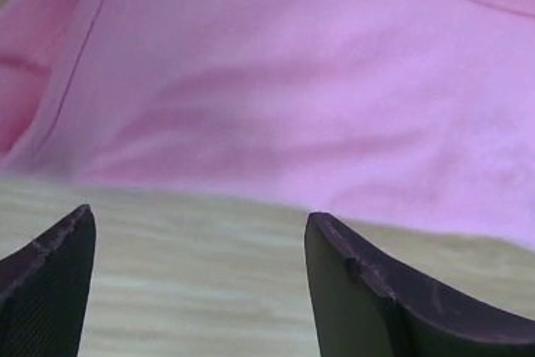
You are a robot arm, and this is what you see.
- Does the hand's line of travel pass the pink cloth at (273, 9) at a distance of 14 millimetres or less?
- No
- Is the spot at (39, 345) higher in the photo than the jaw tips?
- No
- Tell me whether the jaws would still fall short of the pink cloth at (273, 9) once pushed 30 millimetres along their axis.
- Yes
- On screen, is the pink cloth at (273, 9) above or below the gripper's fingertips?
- Above
